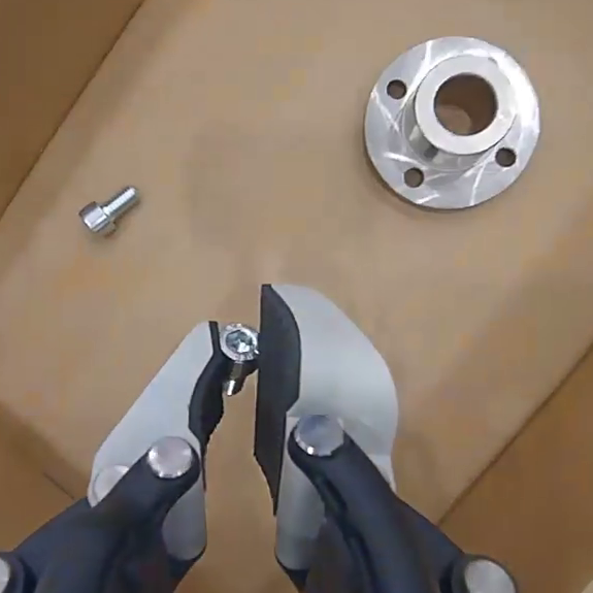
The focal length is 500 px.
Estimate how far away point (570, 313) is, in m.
0.16
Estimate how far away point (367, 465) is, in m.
0.08
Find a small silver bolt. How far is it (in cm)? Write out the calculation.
Pixel: (101, 219)
Opposite edges: (84, 224), (137, 202)
Apparent size = √((137 - 84)² + (224 - 202)²) = 57 px
True size ≈ 2.0 cm
Distance = focal length · true size / apparent size = 500 · 2.0 / 57 = 17.5 cm
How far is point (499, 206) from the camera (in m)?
0.16
